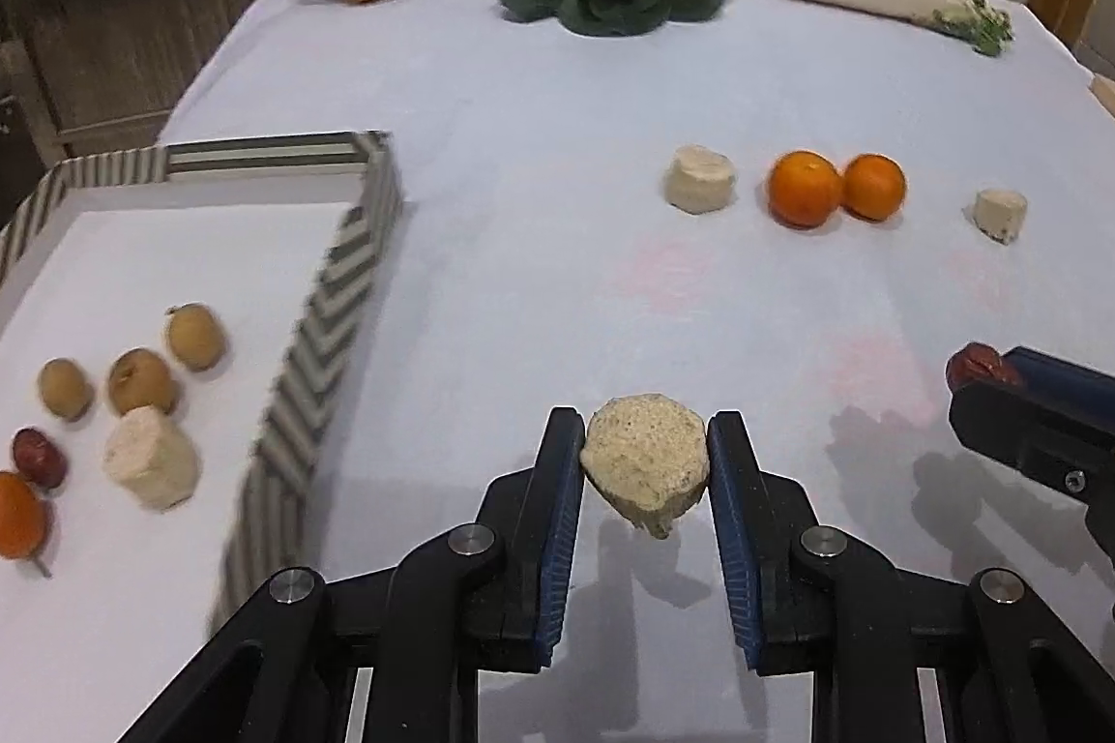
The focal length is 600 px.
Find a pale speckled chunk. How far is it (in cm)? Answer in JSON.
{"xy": [645, 468], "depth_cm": 10.8}
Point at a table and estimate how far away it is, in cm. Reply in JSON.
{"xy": [503, 256], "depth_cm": 22.9}
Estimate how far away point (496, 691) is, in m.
0.12
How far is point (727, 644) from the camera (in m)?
0.14
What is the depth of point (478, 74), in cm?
33.2
